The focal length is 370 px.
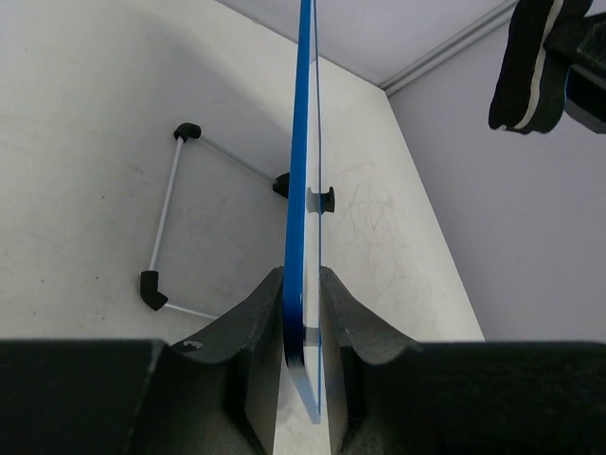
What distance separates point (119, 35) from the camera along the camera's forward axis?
294 mm

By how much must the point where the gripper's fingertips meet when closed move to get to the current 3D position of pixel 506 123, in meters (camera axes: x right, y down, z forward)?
(0.111, -0.076, 0.050)

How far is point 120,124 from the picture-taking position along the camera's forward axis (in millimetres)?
265

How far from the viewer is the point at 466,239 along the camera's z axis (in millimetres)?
771

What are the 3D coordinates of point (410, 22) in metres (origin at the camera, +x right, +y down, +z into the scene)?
(0.185, -0.370, 0.647)

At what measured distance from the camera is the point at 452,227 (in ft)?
2.576

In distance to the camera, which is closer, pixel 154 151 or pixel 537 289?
pixel 154 151

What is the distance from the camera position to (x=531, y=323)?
71.4 cm

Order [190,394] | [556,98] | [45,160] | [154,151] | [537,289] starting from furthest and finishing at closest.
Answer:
[537,289] > [154,151] > [45,160] > [556,98] > [190,394]

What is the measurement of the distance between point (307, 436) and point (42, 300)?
20.9 centimetres

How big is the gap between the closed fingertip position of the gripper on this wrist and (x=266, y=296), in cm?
3.9

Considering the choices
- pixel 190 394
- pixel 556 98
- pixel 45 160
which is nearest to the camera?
pixel 190 394

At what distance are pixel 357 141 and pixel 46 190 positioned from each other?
0.459 m

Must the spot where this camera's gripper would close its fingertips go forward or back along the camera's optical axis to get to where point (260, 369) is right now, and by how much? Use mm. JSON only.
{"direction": "back", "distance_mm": 83}

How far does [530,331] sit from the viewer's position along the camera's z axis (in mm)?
716

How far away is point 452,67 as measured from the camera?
76.2cm

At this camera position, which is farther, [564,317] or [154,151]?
[564,317]

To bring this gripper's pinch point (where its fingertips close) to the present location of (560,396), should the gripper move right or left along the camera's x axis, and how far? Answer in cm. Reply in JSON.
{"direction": "right", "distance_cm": 2.3}

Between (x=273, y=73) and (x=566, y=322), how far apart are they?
675mm

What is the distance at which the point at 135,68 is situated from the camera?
0.293 metres

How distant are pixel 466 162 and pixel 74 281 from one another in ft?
2.433

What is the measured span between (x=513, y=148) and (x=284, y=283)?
746 mm

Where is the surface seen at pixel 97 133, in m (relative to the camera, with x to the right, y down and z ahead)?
(-0.140, -0.067, 0.248)

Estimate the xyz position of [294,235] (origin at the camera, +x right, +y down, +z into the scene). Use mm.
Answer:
(-3, 1, 121)

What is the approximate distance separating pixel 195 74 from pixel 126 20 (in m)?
0.067

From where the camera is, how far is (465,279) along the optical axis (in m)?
0.776

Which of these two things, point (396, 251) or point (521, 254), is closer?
point (396, 251)
